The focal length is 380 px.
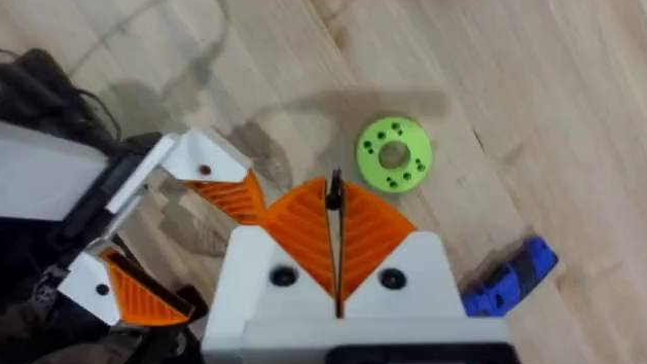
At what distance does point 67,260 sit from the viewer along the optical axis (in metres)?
0.297

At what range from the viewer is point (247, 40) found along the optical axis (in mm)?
431

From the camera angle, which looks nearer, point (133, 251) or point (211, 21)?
point (211, 21)

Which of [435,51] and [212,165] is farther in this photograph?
[435,51]

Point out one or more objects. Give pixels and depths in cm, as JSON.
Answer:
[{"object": "disc", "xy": [393, 153], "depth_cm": 45.5}]

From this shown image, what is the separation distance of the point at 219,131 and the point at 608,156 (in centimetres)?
47.4

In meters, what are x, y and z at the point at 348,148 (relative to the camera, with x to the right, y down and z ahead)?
(0.030, -0.041, 0.456)

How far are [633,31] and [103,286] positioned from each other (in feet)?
1.976

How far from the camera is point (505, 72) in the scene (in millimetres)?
434

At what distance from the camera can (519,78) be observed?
0.435 metres

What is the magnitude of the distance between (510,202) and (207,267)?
1.298 ft

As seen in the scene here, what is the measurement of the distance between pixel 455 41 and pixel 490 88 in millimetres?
69

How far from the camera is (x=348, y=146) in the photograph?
0.455 meters

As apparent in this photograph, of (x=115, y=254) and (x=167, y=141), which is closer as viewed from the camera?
(x=167, y=141)

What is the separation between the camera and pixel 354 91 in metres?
0.441

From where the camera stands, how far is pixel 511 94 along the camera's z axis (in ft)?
1.440

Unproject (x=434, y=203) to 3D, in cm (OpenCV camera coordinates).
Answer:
(13.9, 2.6, 46.9)

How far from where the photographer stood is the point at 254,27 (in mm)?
427
